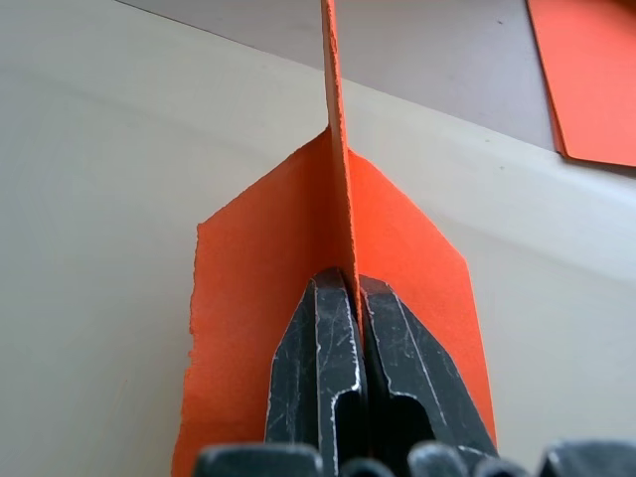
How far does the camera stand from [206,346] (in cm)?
10.7

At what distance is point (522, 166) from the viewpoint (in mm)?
188

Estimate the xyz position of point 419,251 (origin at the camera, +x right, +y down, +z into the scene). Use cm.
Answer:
(3.5, 0.5, 13.4)

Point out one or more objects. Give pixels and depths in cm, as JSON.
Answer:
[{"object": "paper", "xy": [248, 268], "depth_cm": 11.5}]

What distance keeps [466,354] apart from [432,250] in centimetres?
3.7

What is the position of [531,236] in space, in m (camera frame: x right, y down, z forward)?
(0.095, 0.000, 0.173)

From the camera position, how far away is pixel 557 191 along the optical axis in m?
0.186

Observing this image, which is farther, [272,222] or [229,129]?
[229,129]

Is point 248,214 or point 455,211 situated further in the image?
point 455,211

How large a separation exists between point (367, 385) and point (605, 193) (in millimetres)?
189

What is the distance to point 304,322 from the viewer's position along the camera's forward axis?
0.072 meters

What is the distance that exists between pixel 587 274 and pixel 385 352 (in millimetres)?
151

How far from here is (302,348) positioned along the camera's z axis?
6.7 cm

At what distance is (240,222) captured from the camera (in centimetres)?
12.5

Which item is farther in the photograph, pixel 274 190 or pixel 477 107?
pixel 477 107

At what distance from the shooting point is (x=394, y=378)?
61 mm

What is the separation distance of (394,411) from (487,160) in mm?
158

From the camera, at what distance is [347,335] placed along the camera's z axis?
6.8 centimetres
